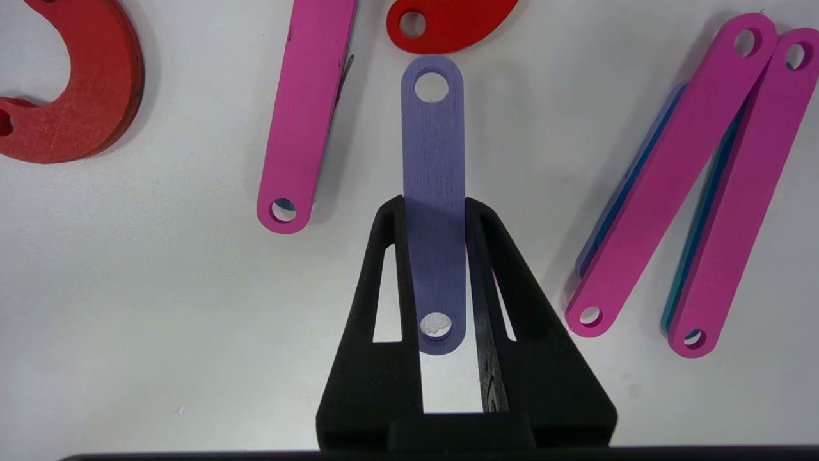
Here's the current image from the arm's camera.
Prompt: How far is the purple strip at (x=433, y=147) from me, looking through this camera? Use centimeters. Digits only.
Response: 12.0

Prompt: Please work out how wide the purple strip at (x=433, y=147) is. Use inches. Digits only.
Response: 0.7

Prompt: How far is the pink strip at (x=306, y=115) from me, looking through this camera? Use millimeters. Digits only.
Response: 146

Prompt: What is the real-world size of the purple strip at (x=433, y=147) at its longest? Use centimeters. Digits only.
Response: 9.0

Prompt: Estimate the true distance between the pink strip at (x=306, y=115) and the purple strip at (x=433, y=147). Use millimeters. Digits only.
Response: 53

